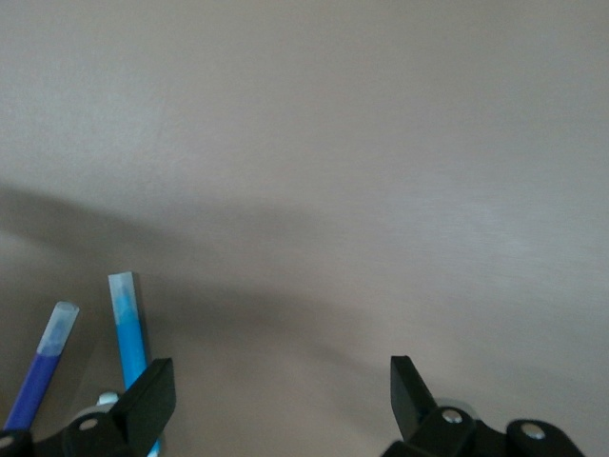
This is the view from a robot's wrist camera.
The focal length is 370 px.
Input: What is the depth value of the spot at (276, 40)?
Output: 0.243 m
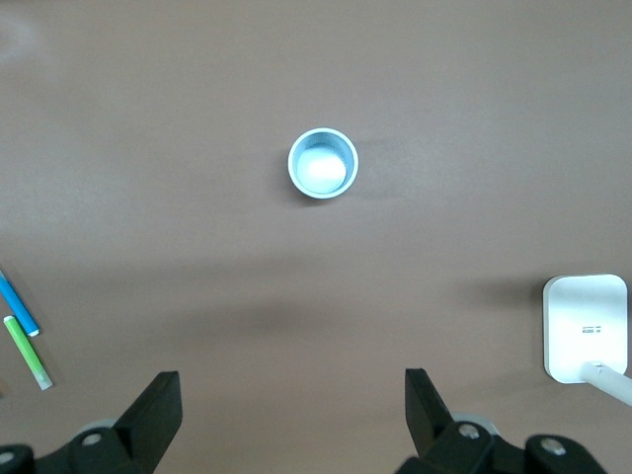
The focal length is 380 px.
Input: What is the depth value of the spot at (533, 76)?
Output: 0.559 m
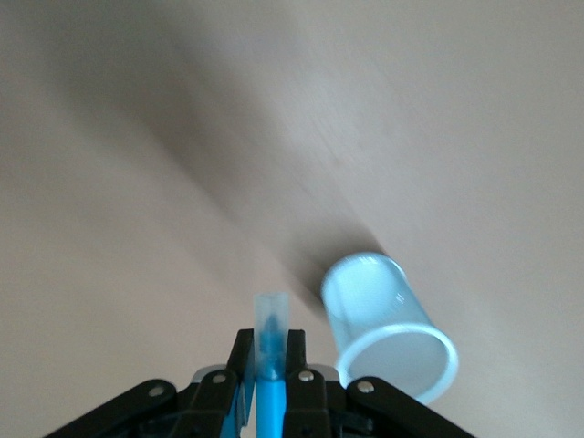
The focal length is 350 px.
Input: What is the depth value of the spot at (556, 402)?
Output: 0.430 m
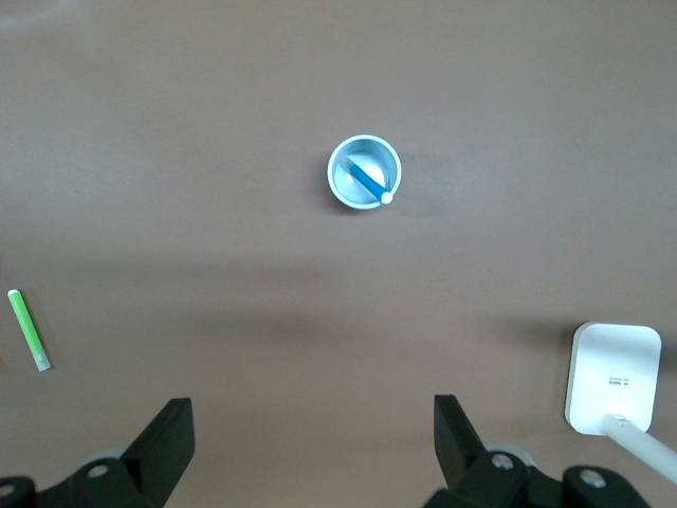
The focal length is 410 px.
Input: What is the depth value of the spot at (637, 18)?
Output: 0.553 m
